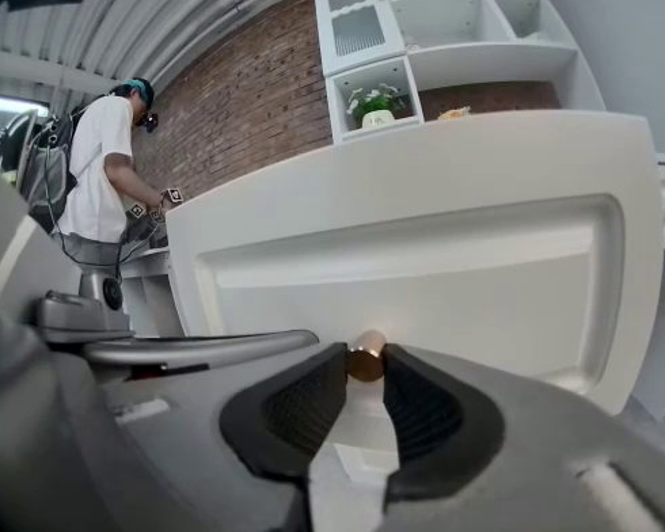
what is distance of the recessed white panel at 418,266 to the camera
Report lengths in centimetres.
9.9
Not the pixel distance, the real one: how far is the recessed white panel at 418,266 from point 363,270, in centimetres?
3.0
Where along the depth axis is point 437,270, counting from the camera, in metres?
0.095
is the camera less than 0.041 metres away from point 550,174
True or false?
False.
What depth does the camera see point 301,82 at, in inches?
35.1
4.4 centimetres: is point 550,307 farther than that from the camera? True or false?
True.
